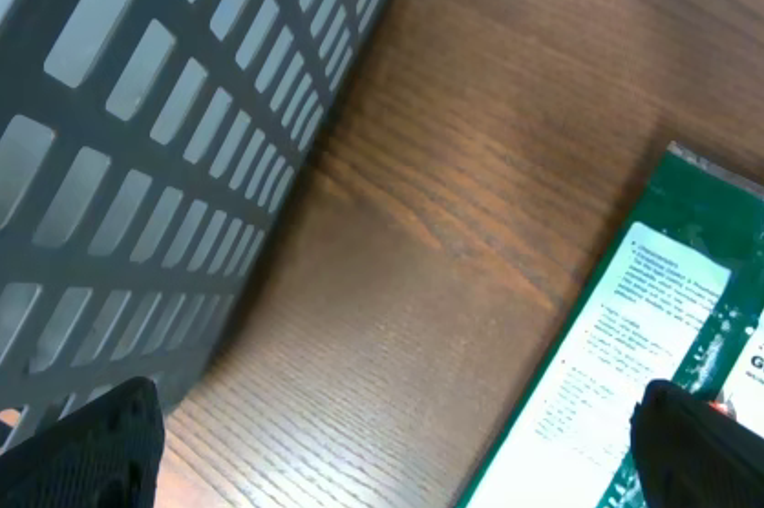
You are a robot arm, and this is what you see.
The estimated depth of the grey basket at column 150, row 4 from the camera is 155 mm.
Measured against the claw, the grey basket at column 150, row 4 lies left.
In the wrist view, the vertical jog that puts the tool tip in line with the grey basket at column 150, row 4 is 51 mm up.
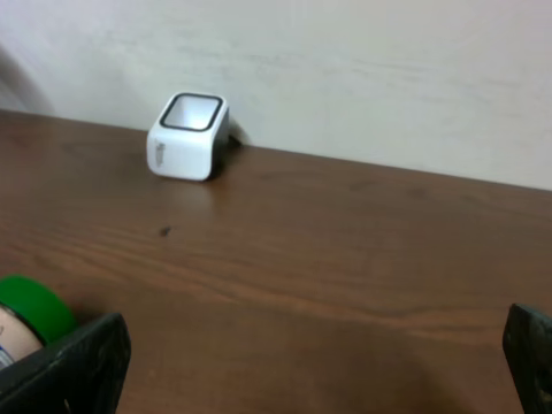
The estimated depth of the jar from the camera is 216 mm.
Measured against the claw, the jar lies left.
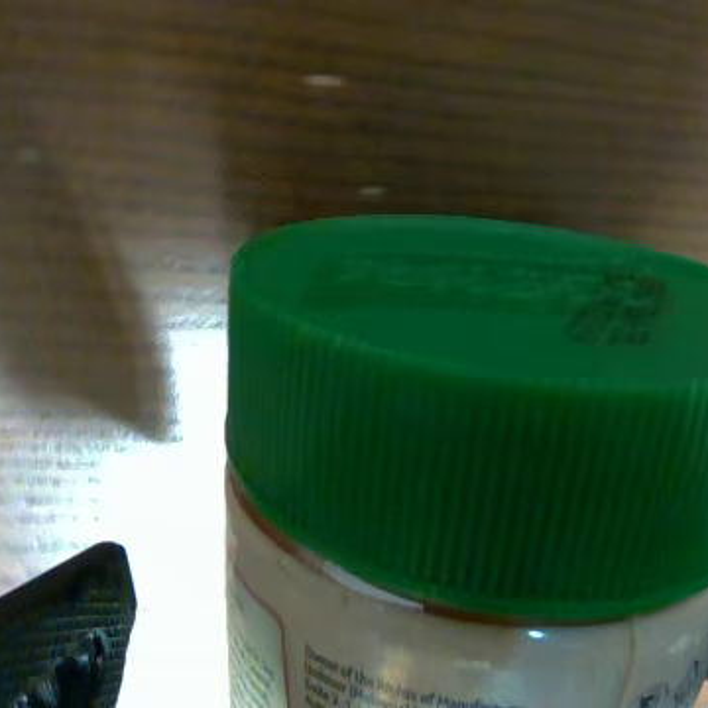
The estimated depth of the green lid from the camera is 57 mm.
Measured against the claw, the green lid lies right.
